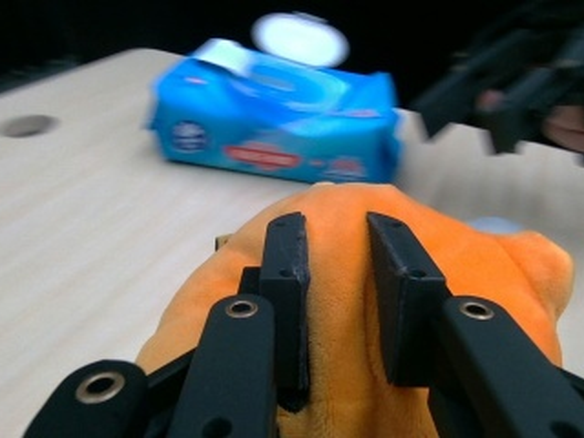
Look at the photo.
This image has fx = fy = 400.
Q: What is the longest measurement of the blue wipes pack?
A: 191 millimetres
